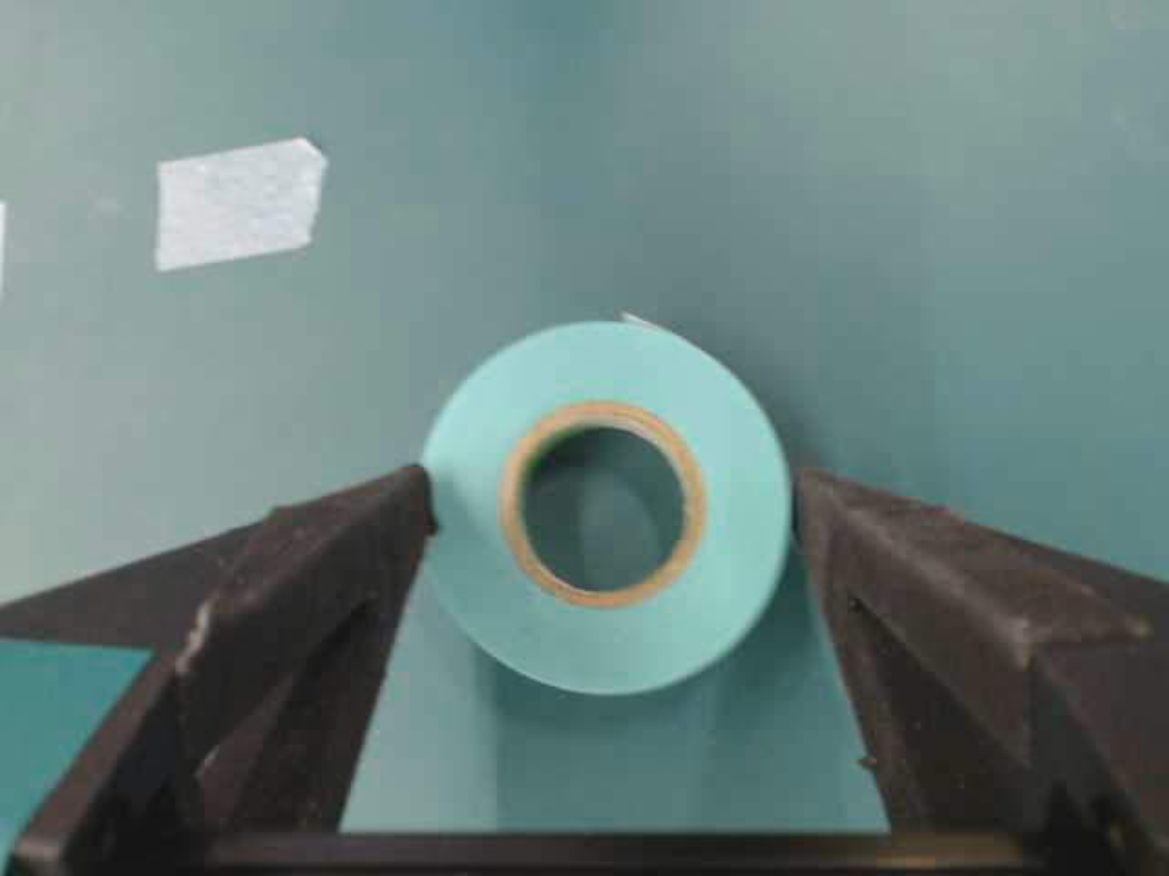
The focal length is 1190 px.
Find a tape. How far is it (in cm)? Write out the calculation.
Position in the image: (567, 382)
Endpoints: (606, 323), (606, 692)
Span in pixels = 692 - 323 = 369 px
True span ≈ 5.3 cm
Depth = focal length · true span / span in pixels = 1190 · 5.3 / 369 = 17.1 cm
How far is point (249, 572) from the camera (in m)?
0.106
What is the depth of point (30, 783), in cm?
7.7
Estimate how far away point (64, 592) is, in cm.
10.0
